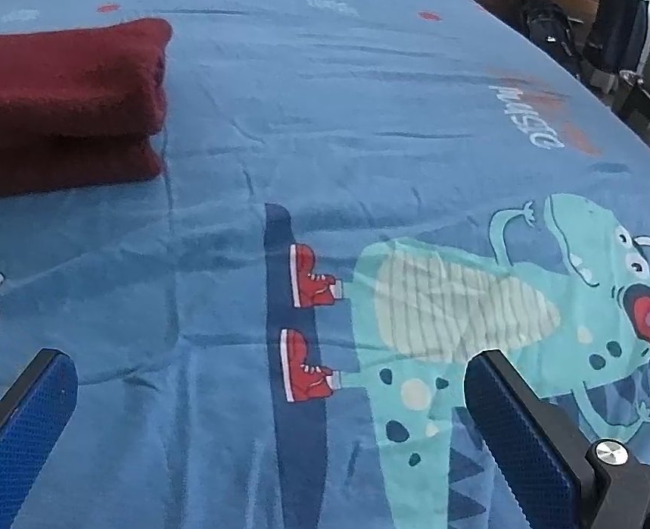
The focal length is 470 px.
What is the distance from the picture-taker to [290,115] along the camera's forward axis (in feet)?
1.40

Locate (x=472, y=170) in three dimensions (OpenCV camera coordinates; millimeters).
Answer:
(131, -80, 394)

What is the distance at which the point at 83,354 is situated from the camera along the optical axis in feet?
0.80

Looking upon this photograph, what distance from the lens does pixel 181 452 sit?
0.22 meters

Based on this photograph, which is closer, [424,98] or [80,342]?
[80,342]

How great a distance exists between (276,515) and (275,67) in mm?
459

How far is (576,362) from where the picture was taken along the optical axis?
276 millimetres

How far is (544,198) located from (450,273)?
0.467 ft

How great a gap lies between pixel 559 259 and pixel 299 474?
0.810 feet

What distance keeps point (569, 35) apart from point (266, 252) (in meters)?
1.82

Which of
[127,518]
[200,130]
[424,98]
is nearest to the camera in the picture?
[127,518]

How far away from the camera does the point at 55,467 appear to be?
0.20m

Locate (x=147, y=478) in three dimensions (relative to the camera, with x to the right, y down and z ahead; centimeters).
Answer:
(-8.6, 11.0, 20.6)

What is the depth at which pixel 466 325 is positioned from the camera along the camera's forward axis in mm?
287

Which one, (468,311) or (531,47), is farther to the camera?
(531,47)

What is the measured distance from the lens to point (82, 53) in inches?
13.72

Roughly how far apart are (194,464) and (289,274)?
0.13 meters

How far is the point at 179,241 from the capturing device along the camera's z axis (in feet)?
1.00

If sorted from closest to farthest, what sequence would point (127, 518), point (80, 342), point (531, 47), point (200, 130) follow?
1. point (127, 518)
2. point (80, 342)
3. point (200, 130)
4. point (531, 47)

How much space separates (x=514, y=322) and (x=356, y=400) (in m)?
0.12

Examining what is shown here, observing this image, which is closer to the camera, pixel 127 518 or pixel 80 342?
pixel 127 518

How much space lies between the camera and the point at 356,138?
1.344ft

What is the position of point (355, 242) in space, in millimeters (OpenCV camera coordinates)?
(21, -15, 320)
